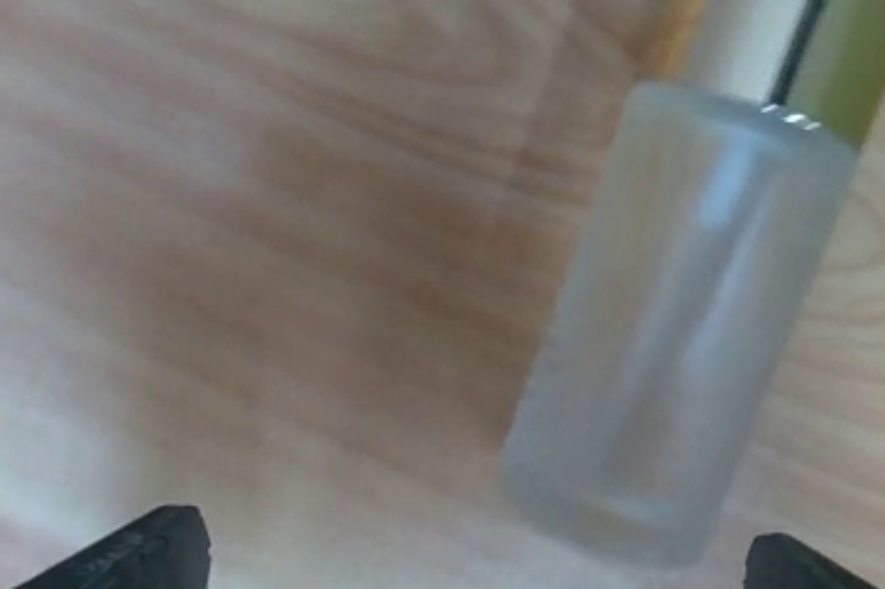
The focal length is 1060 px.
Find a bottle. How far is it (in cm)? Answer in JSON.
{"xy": [744, 123], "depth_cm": 14.9}
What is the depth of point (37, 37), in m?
0.160
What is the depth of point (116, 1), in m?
0.160
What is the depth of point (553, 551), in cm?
19.5
